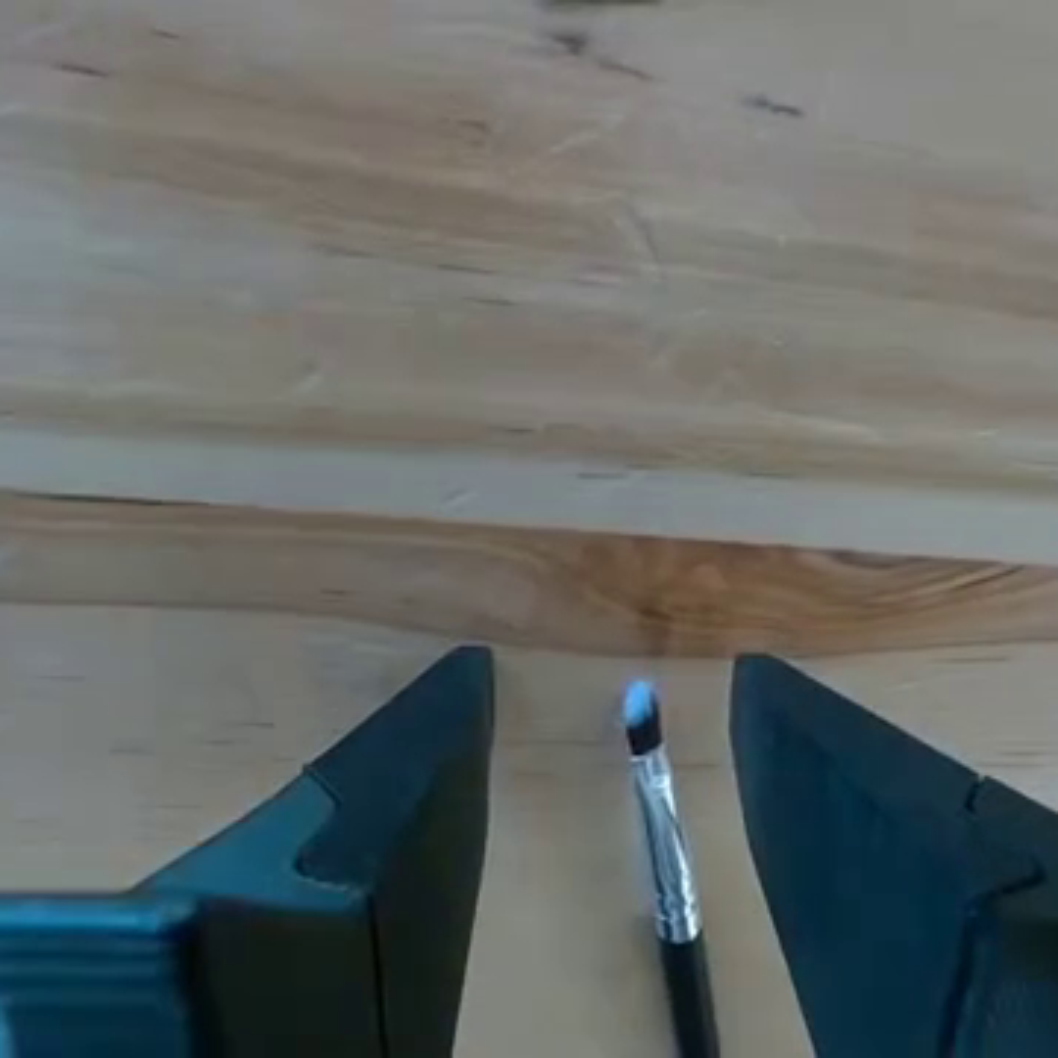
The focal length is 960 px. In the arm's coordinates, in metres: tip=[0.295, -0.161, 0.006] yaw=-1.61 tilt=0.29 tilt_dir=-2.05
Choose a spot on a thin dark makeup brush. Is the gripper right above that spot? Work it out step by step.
Thin dark makeup brush: pixel (656, 853)
Going straight down, the gripper lands at: (608, 673)
Error right in the image ~ 0.007 m
Error up in the image ~ -0.029 m
Image right, in the arm's axes = (cos(yaw), sin(yaw)) = (cos(-1.61), sin(-1.61)) = (-0.039, -0.999)
Image up, in the arm's axes = (-sin(yaw), cos(yaw)) = (0.999, -0.039)
Move = error right * image right + error up * image up = 0.007 * (-0.039, -0.999) + (-0.029) * (0.999, -0.039) = (-0.029, -0.006) m
Target = tip + move = (0.295, -0.161) + (-0.029, -0.006) = (0.266, -0.167) m
Length of the move = sqrt((-0.029)**2 + (-0.006)**2) = 0.030 m
Lined up (within 0.02 m)? 0.030 >= 0.02, so no
